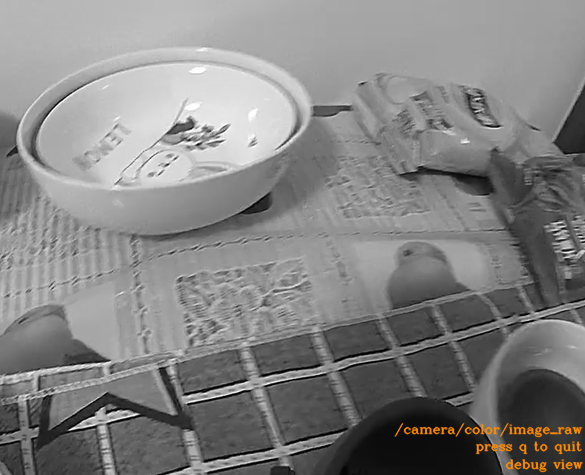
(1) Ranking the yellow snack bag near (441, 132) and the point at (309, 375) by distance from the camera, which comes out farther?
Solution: yellow snack bag near (441, 132)
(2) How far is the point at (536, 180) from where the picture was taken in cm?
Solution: 32.2
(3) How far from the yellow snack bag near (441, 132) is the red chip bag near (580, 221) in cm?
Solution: 12.9
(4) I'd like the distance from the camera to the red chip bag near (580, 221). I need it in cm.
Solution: 31.3
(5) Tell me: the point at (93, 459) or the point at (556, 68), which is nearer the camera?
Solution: point at (93, 459)
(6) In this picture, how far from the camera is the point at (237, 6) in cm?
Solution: 37.5
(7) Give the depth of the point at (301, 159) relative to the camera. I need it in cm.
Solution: 38.9
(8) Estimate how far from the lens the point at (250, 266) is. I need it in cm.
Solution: 28.9
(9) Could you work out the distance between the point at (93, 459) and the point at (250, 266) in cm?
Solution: 14.5
